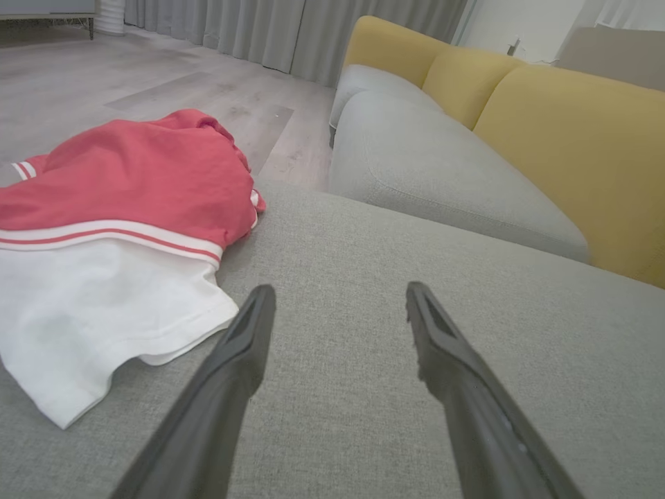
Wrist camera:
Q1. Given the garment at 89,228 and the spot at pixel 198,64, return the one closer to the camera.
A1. garment at 89,228

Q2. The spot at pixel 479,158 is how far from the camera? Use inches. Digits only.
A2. 37.0

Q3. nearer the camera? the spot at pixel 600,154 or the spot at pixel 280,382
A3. spot at pixel 280,382

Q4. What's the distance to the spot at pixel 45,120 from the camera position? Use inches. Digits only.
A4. 48.4

